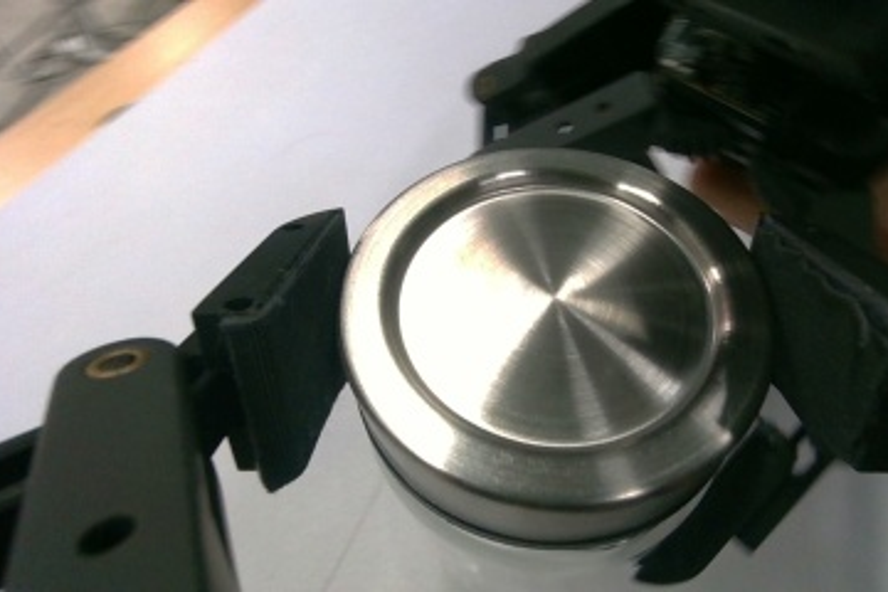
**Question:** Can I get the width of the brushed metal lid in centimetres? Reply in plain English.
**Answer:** The physical width of the brushed metal lid comes out to 6.5 centimeters.

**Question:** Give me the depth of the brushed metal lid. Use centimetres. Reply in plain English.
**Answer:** In this image, the depth of the brushed metal lid is roughly 8.2 centimeters.

